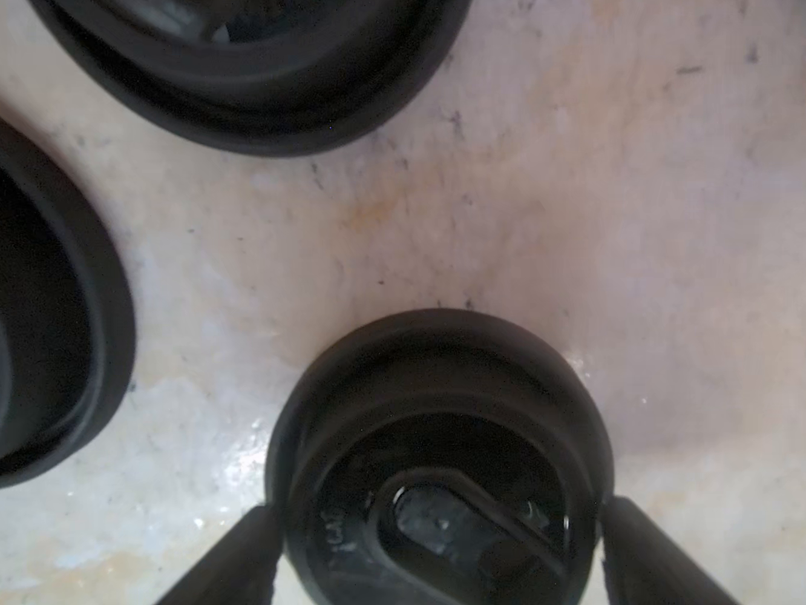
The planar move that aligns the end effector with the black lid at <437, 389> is 1 mm to the left and 36 mm up.
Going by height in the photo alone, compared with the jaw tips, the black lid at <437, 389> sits higher.
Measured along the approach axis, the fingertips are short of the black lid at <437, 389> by 5 mm.
